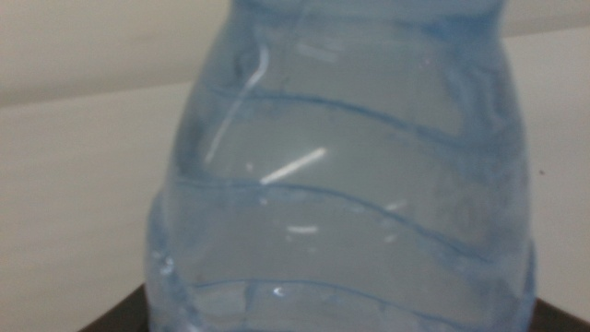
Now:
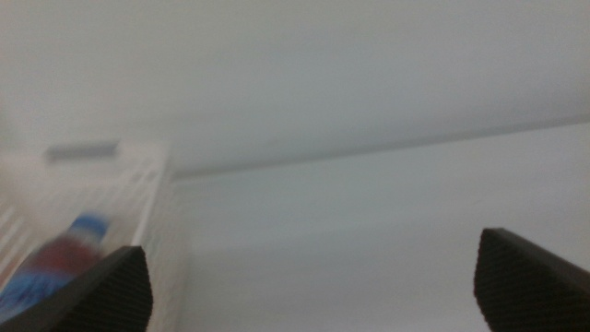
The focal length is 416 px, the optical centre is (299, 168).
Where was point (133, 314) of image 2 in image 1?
on the gripper
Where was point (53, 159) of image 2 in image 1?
out of view
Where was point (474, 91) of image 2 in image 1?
out of view
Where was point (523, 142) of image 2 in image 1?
out of view
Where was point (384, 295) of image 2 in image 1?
out of view
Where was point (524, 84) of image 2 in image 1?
out of view
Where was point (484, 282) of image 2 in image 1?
on the gripper
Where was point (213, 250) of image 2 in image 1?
out of view
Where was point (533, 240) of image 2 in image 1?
out of view
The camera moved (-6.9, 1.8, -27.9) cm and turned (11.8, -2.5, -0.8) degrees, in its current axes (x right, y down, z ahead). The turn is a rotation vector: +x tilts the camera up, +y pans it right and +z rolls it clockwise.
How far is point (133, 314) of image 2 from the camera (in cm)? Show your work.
In image 1: it moves with the camera, so can't triangulate
Depth by eye ≈ 10.8 cm
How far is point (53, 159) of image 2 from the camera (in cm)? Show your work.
In image 1: out of view, so can't triangulate
Depth by eye ≈ 40.8 cm
